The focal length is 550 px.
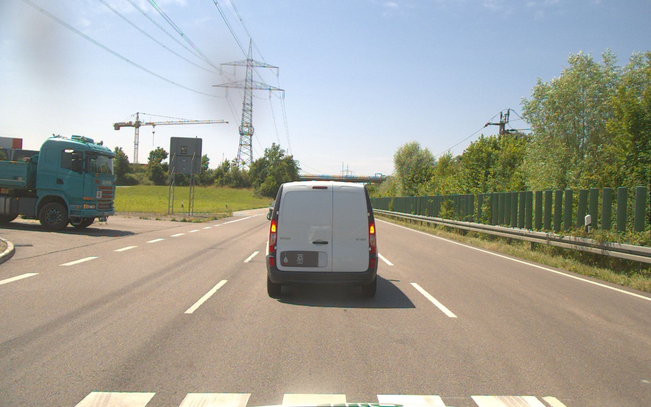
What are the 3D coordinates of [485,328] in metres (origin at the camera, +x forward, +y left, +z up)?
(6.66, -1.88, -1.48)

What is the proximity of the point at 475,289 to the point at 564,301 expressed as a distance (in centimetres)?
149

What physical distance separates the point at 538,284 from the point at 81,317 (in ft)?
25.9

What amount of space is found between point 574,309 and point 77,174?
60.5 feet

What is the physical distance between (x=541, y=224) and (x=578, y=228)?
353 centimetres

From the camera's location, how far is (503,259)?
49.7 feet

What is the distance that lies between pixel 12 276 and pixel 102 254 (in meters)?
4.03

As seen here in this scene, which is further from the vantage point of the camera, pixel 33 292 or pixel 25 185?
pixel 25 185

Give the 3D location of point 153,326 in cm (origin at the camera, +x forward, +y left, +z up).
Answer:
(647, 210, -142)

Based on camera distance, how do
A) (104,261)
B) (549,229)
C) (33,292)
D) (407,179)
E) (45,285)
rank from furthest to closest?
(407,179)
(549,229)
(104,261)
(45,285)
(33,292)

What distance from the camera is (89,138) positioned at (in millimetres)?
21834

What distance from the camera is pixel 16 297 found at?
323 inches

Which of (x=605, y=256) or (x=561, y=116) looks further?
(x=561, y=116)

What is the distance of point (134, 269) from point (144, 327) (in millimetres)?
5690

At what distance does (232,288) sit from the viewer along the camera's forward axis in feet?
30.9

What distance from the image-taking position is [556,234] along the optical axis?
1413 centimetres

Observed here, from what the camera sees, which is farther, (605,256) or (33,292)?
(605,256)

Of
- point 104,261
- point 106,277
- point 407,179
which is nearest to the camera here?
point 106,277

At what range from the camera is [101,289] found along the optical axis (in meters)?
9.04

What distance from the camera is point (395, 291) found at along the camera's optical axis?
9.06m

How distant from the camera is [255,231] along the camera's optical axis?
26367 mm

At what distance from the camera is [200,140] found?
40.1 m

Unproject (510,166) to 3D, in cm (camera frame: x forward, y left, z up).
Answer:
(2710, -891, 159)
